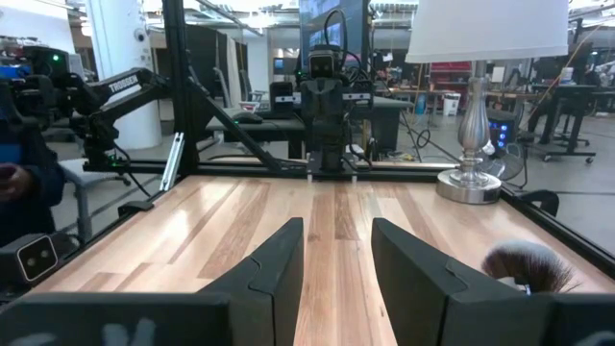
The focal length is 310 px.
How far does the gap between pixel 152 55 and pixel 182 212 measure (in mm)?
3812

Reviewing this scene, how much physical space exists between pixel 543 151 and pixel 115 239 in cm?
491.6

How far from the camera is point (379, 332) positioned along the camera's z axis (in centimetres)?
31.2

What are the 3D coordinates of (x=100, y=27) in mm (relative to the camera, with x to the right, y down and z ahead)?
(-2298, -1621, 3408)

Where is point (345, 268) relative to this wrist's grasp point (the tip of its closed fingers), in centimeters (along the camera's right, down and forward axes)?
(3.8, 10.6, 30.3)

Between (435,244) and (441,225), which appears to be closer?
(435,244)

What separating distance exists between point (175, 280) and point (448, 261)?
38.6 cm

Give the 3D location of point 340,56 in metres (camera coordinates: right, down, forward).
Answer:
(0.063, -0.233, 0.615)

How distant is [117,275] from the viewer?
39.1 cm

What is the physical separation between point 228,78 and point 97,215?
6.467 ft

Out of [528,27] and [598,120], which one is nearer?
[528,27]

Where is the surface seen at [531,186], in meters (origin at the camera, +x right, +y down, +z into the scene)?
(2.215, 0.125, 3.068)

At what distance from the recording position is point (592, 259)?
0.432 m

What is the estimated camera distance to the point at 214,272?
401mm

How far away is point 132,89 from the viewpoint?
80.6cm

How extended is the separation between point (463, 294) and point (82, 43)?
5228 millimetres

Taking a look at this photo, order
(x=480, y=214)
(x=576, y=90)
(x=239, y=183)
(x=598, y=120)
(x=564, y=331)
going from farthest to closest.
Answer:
(x=598, y=120) → (x=576, y=90) → (x=239, y=183) → (x=480, y=214) → (x=564, y=331)

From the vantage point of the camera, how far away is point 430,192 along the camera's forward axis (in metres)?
0.680

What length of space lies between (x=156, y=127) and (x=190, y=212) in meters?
4.041

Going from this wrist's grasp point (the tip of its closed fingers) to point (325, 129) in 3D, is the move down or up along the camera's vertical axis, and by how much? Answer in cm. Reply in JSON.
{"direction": "up", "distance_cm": 12.2}

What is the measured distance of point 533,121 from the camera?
425.2 centimetres

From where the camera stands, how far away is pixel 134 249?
44.7 centimetres

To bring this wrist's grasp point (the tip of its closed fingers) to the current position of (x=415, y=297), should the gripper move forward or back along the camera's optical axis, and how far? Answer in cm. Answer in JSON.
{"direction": "back", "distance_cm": 3.7}

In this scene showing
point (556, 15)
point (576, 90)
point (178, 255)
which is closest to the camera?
point (178, 255)

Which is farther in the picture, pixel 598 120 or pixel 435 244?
pixel 598 120

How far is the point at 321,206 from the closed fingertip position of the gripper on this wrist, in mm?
499

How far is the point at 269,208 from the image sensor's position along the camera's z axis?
59.3 centimetres
